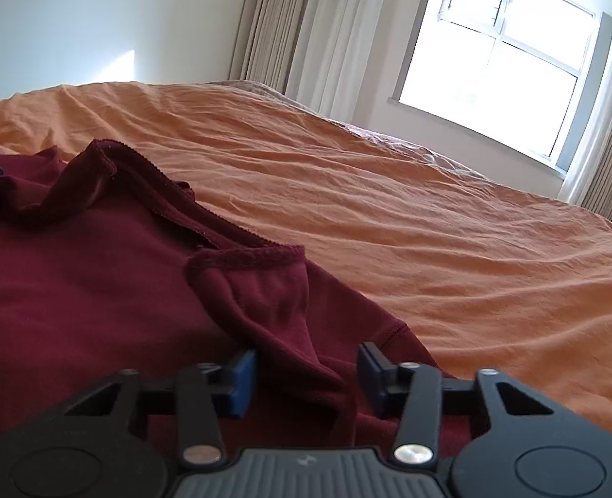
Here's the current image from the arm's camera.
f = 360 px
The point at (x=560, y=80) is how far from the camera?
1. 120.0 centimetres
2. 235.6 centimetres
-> 2.
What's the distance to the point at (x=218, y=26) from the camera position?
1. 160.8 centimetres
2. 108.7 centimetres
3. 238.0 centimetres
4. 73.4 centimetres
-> 3.
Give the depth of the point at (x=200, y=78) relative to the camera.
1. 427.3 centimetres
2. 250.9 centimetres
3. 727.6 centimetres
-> 2.
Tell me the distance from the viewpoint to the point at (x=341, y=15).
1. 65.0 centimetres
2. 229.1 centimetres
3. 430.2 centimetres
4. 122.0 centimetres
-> 2.
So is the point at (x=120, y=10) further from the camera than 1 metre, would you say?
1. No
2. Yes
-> 2.
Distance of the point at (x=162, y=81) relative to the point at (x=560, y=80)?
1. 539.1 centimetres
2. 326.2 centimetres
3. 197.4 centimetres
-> 2.
